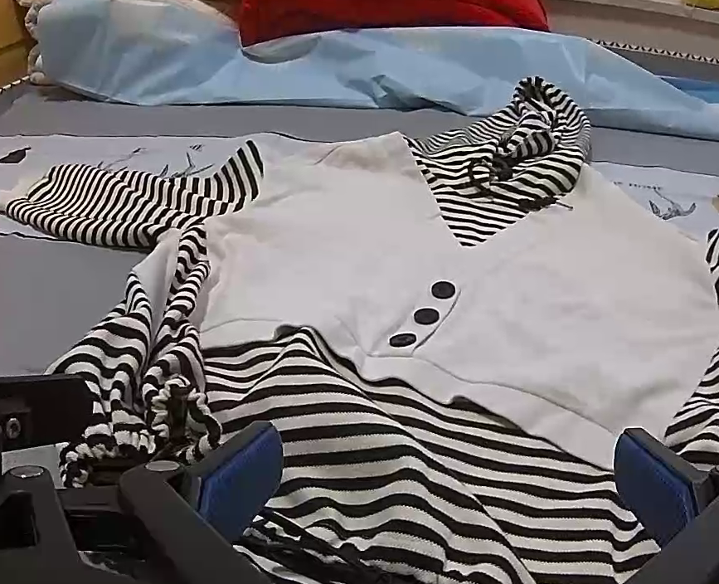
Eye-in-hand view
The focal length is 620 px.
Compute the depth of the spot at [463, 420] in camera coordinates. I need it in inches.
about 15.4 inches
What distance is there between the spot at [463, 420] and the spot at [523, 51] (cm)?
about 72.3 centimetres
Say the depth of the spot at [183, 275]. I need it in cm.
about 50.8 centimetres
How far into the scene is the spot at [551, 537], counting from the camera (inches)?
about 12.3 inches
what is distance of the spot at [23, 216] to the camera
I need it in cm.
about 68.4 centimetres
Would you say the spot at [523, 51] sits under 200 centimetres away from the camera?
yes
